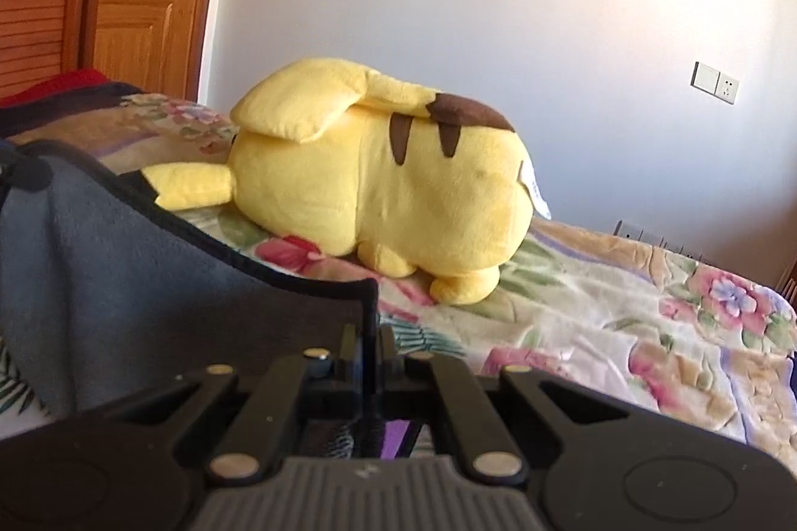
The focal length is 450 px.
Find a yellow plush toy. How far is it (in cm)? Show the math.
Location: (344, 156)
Endpoints: (325, 253), (385, 75)
Span in pixels = sqrt((385 - 325)^2 + (253 - 75)^2) = 188 px
Physical span: about 21.7 cm
Distance = focal length * physical span / span in pixels = 450 * 21.7 / 188 = 51.9 cm
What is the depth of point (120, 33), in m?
1.290
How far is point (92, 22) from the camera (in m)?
0.715
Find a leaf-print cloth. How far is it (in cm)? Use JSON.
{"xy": [646, 325], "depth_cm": 50.0}
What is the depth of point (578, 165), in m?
1.324
